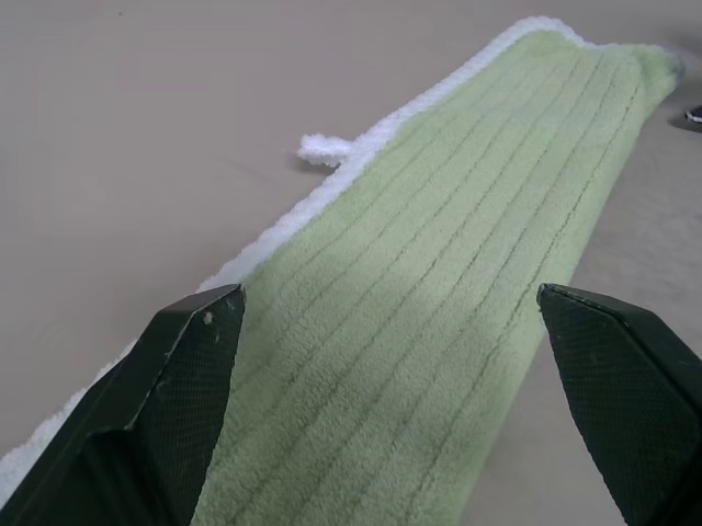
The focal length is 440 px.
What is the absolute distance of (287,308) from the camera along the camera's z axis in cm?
14.8

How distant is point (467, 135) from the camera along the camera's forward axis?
22.4 cm

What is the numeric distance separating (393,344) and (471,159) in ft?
0.372

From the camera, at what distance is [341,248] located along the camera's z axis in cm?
17.1

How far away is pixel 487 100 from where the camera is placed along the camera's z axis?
24.8cm

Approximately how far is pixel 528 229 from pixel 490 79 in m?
0.127

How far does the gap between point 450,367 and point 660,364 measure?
81 millimetres

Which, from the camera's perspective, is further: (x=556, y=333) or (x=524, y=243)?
(x=524, y=243)

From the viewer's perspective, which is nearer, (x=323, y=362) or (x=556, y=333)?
(x=556, y=333)

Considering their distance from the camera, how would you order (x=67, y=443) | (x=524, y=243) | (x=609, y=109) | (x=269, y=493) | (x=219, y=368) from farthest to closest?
(x=609, y=109) > (x=524, y=243) > (x=269, y=493) > (x=219, y=368) > (x=67, y=443)

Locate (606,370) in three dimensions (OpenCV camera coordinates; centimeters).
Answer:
(4.5, 1.9, 7.6)

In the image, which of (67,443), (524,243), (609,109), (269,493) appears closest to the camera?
(67,443)

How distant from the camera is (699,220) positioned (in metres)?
0.208

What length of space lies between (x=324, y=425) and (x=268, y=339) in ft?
0.109

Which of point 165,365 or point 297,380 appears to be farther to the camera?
point 297,380

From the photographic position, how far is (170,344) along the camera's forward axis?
0.066 m

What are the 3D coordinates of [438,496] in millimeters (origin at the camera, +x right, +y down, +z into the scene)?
(24, 63, 117)

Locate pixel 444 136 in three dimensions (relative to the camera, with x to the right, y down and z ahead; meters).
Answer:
(0.048, -0.066, 0.223)

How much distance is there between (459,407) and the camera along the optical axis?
13.4 cm

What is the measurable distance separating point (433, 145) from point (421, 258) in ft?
0.248

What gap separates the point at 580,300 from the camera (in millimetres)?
87

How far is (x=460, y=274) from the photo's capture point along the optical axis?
166mm
